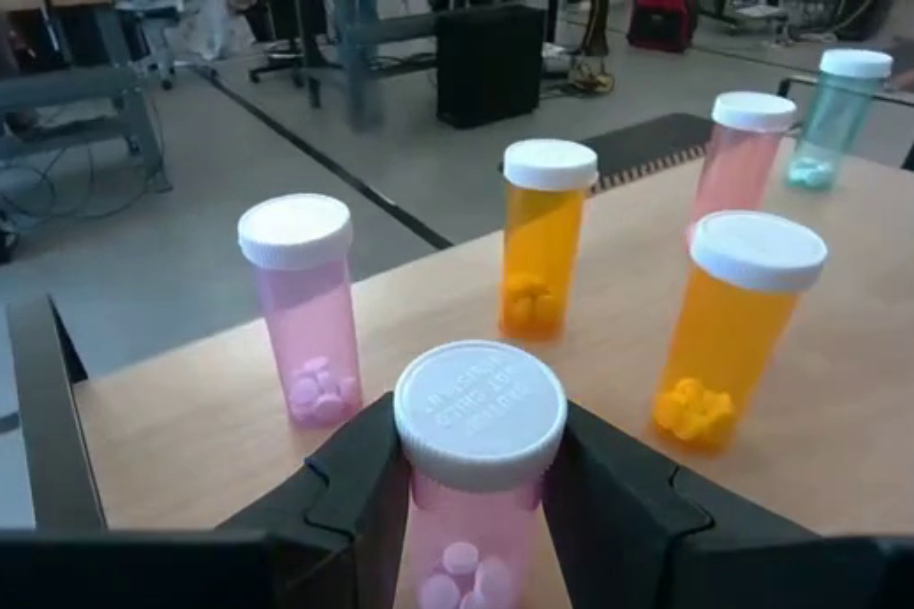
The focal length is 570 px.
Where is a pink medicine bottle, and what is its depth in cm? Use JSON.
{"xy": [752, 115], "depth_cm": 19.9}
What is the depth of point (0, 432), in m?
1.498
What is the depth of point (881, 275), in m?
0.218
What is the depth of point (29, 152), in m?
2.446
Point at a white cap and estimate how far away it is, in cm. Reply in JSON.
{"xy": [479, 393], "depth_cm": 9.0}
